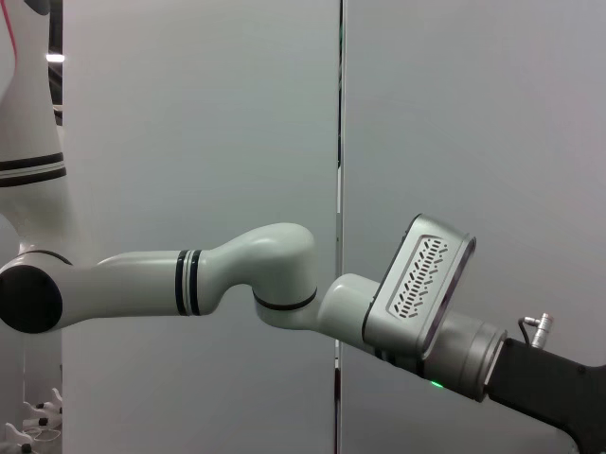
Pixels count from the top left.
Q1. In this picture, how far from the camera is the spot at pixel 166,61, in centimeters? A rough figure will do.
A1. About 81 centimeters.

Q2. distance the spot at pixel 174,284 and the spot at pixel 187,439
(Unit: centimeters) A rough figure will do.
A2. roughly 40 centimeters

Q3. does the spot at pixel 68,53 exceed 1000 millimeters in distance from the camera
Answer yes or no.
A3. no

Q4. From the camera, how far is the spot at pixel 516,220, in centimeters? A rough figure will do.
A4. Somewhere near 80 centimeters.

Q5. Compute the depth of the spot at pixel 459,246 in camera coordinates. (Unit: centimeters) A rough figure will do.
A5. About 47 centimeters.

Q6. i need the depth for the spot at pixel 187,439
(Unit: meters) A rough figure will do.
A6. The spot at pixel 187,439 sits about 0.84 meters away.

